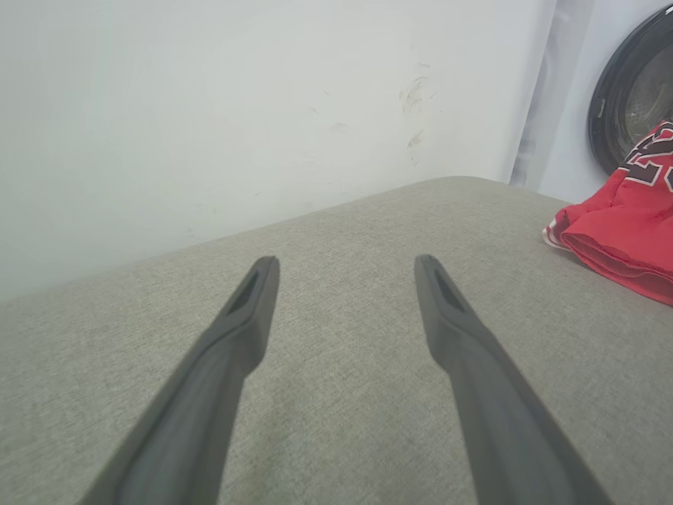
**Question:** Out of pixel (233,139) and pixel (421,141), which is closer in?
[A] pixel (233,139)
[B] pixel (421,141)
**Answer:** A

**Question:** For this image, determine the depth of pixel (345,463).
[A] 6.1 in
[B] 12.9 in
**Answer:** A

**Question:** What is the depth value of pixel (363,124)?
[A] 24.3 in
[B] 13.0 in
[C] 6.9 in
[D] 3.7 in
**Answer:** A

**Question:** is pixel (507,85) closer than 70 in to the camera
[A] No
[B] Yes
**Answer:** B

